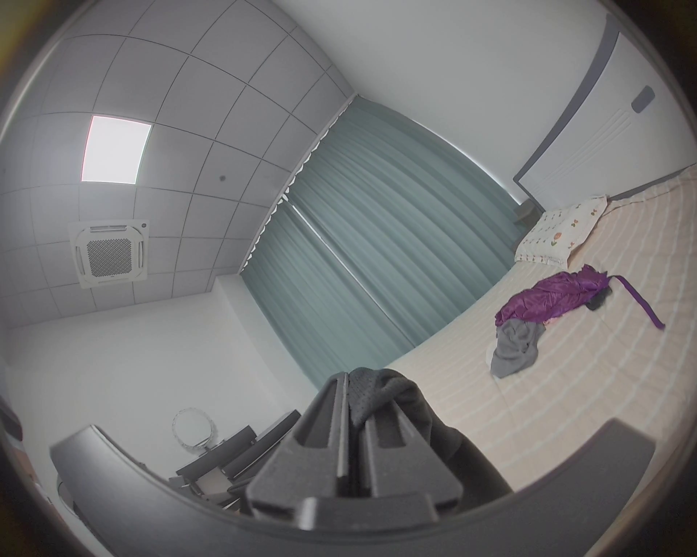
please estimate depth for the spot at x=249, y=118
53.0 inches
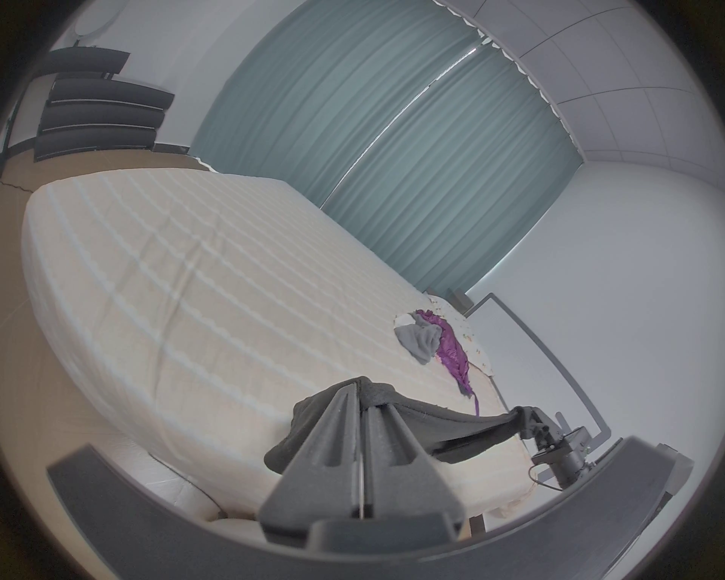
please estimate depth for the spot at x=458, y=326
48.7 inches
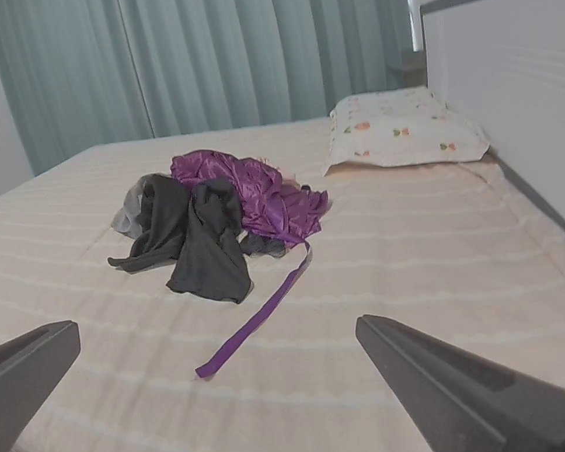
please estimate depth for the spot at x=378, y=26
55.2 inches
